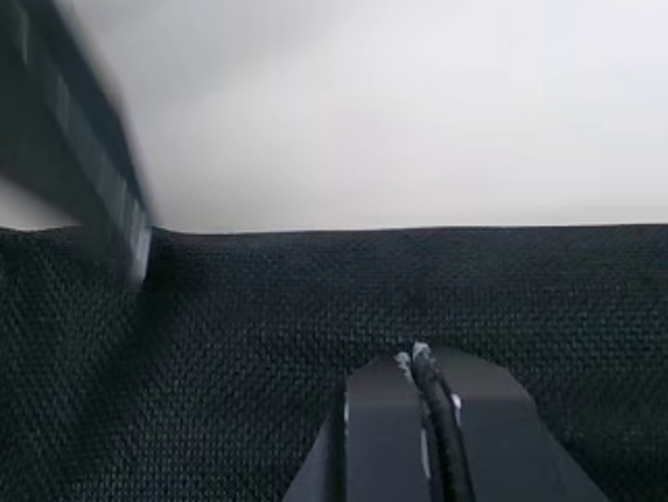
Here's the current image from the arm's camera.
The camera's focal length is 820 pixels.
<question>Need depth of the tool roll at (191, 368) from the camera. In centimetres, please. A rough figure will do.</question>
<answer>~11 centimeters</answer>
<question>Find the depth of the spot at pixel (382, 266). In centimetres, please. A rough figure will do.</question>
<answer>~12 centimeters</answer>
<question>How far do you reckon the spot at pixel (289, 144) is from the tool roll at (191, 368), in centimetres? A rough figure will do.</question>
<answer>~5 centimeters</answer>
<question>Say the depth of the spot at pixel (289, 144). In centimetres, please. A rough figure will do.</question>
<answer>~15 centimeters</answer>
